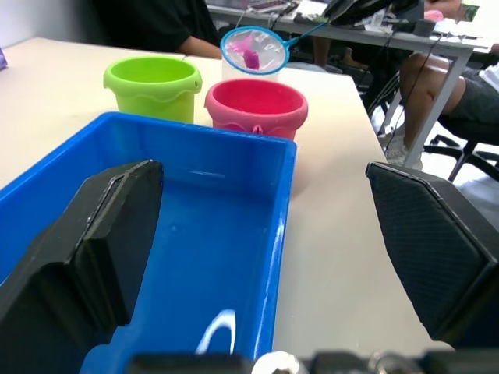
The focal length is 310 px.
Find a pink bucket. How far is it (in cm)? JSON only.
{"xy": [250, 105], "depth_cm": 36.9}
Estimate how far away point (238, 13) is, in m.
1.102
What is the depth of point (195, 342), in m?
0.196
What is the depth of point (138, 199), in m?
0.073
